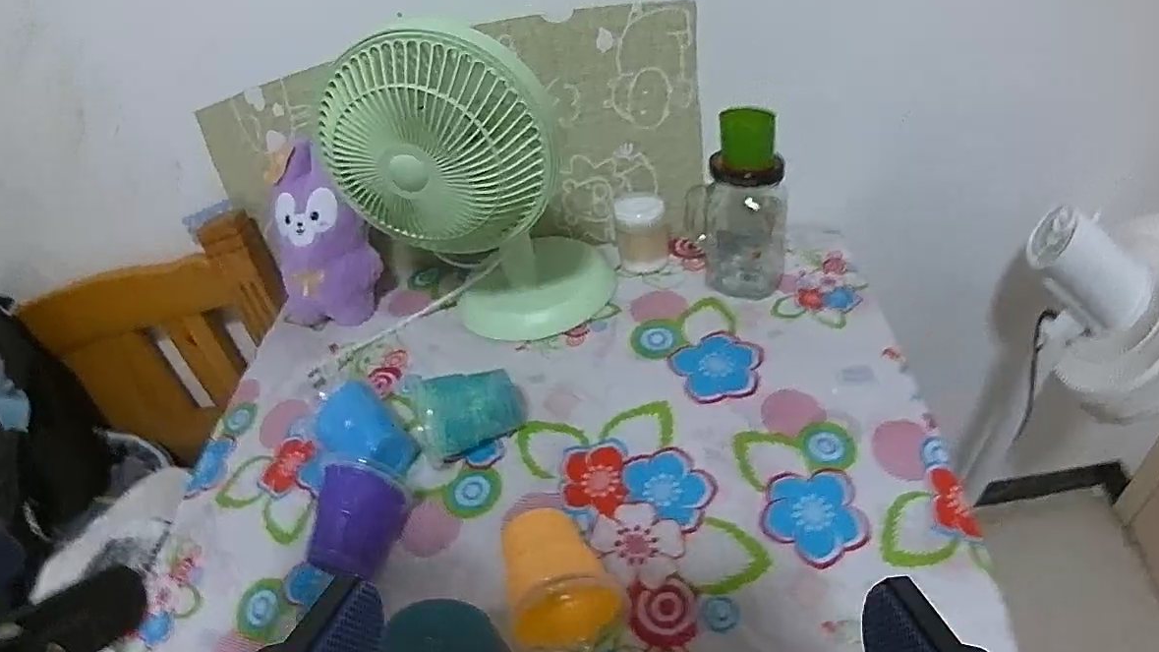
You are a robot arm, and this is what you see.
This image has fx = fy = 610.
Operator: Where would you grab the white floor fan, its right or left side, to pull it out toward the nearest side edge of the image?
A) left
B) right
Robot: B
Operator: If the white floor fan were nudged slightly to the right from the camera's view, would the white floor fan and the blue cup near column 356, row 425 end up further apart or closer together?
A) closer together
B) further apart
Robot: B
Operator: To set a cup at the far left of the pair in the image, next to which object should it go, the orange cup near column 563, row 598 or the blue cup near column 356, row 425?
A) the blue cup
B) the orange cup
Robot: A
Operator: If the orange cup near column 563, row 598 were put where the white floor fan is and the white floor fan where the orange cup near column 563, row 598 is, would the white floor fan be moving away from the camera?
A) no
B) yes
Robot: A
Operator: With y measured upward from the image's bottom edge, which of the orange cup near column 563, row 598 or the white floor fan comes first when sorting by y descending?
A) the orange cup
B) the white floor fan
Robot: B
